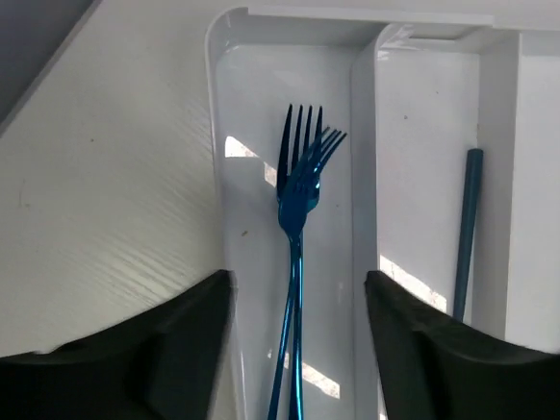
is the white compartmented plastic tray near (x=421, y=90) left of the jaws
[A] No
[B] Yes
[A] No

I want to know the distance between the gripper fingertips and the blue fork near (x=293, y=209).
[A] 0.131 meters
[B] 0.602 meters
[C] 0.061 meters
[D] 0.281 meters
[C] 0.061 meters

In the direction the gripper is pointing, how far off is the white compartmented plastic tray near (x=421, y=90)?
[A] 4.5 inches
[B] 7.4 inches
[A] 4.5 inches

